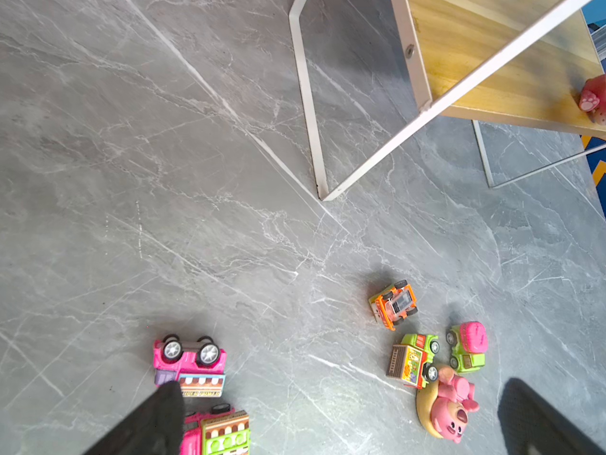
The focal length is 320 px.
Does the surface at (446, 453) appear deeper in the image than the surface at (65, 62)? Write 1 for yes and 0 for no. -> 1
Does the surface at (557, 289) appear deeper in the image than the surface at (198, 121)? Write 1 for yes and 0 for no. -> 1
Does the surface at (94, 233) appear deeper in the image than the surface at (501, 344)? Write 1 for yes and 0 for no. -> 0
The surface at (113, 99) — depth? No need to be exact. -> approx. 27 cm
